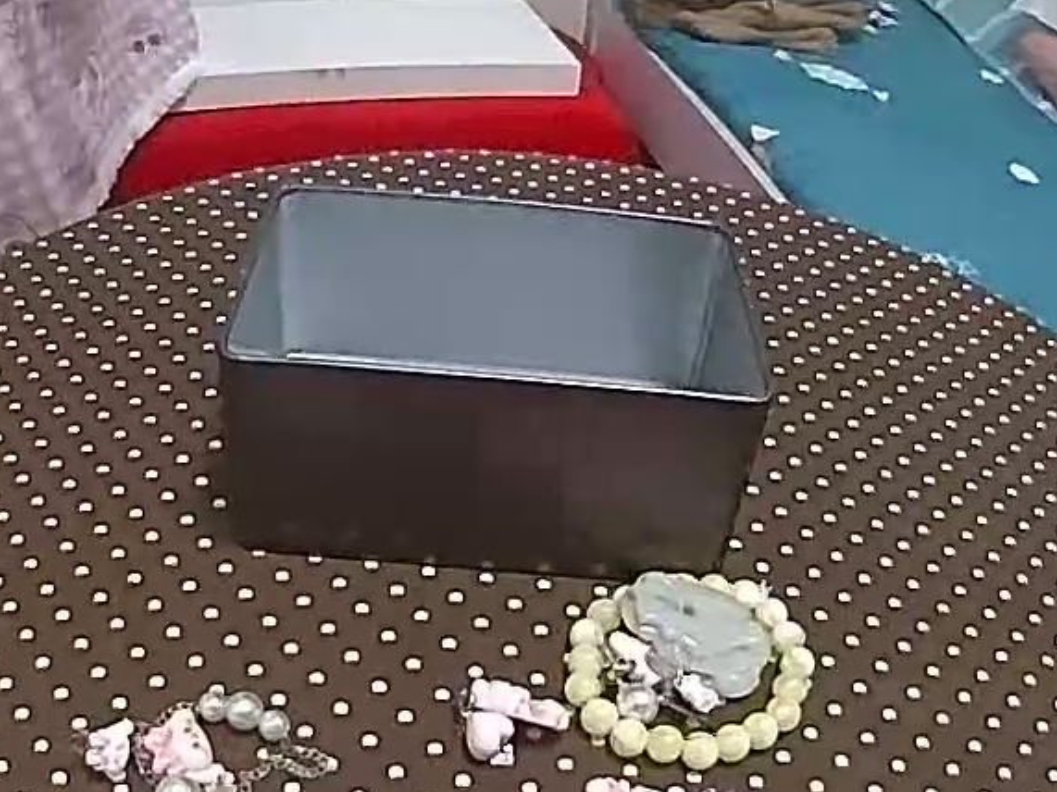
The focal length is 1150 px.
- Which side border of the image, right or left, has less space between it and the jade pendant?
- Right
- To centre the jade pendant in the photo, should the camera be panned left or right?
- Right
